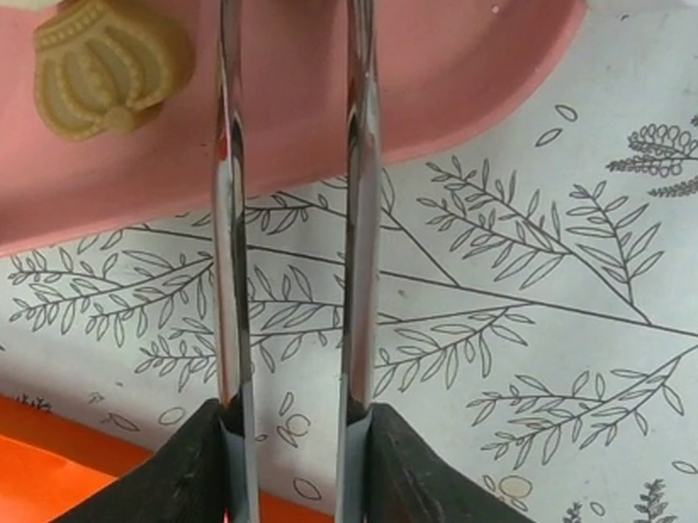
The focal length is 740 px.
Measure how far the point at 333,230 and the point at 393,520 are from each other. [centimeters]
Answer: About 8.0cm, straight-line.
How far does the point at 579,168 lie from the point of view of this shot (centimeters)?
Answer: It's 15.0cm away.
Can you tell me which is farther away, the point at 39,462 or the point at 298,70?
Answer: The more distant is the point at 39,462.
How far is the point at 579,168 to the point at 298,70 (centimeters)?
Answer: Looks like 5.9cm.
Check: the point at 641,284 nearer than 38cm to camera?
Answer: Yes
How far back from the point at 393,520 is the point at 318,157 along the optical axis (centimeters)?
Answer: Around 5.6cm, I think.
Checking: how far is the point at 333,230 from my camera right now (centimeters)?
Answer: Close to 15.4cm.
